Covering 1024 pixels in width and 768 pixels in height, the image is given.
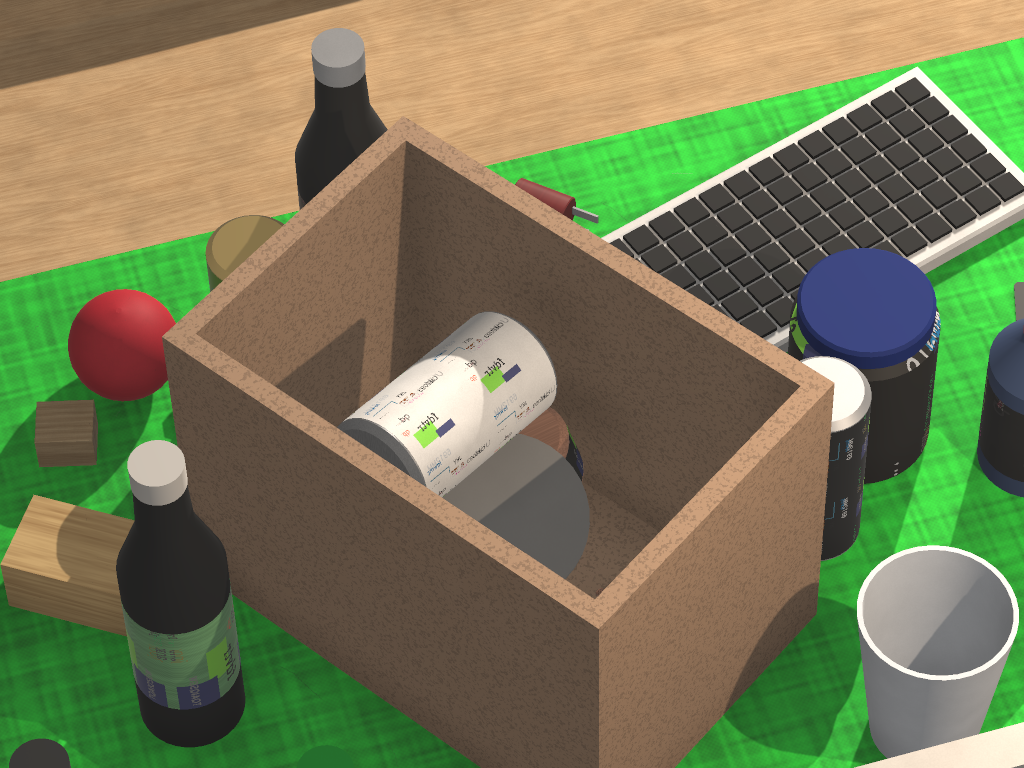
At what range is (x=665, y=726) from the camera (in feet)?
7.092

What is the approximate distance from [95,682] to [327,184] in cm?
31.5

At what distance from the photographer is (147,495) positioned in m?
2.056

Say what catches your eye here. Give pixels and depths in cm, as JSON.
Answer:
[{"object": "block", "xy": [66, 433], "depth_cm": 232.6}, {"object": "cup", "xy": [932, 635], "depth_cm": 220.9}]

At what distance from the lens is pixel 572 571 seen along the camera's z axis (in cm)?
228.8

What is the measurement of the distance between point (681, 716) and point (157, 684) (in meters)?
0.289

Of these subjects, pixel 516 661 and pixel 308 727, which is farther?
pixel 308 727

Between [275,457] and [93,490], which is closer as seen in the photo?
[275,457]

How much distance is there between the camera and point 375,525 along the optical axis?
2098mm

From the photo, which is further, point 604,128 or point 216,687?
point 604,128

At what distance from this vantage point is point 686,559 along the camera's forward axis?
2.053m

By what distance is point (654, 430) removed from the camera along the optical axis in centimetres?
222.9

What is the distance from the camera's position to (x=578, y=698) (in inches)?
81.56

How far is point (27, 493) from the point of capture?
2.332m

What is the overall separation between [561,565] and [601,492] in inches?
5.31

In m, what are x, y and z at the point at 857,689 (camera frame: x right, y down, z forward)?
(0.196, 0.173, 2.239)

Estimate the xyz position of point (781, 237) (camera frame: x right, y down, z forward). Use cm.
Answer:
(16.5, -9.0, 242.1)

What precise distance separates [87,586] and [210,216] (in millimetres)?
1410
